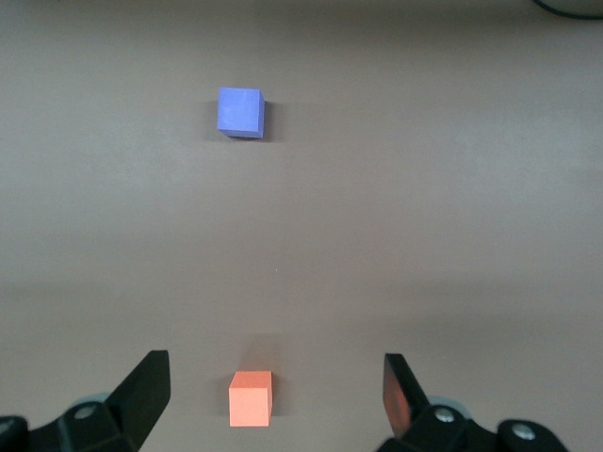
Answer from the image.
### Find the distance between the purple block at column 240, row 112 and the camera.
52.9 centimeters

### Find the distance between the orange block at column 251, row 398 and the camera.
56.9 centimeters

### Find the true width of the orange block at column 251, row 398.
6.9 centimeters

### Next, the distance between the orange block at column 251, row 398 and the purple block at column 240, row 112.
43.8 centimeters

